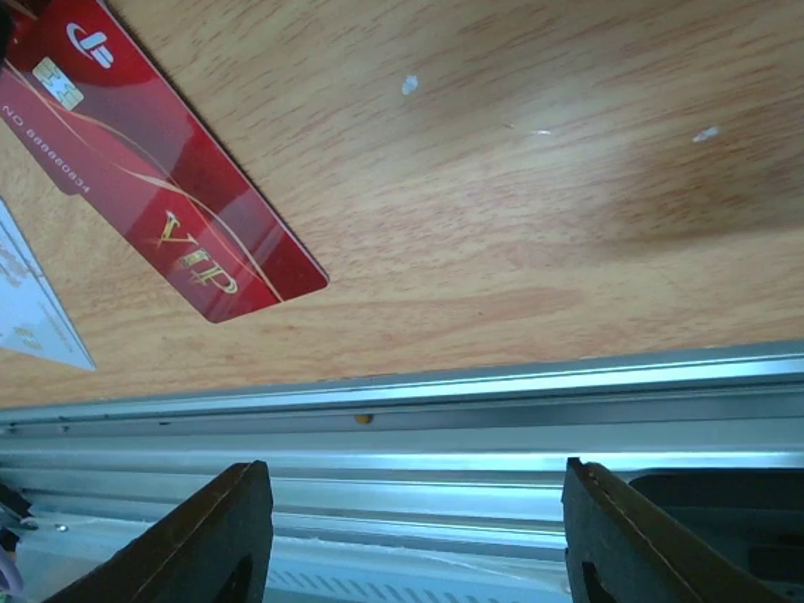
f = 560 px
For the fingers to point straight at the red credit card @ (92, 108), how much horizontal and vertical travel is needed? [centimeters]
Depth aside, aligning with the red credit card @ (92, 108) needs a move of 7.8 centimetres to the left and 5.5 centimetres up.

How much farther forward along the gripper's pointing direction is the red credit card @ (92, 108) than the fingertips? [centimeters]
Projected onto the approach axis, the distance from the fingertips to the red credit card @ (92, 108) comes to 6.7 centimetres.

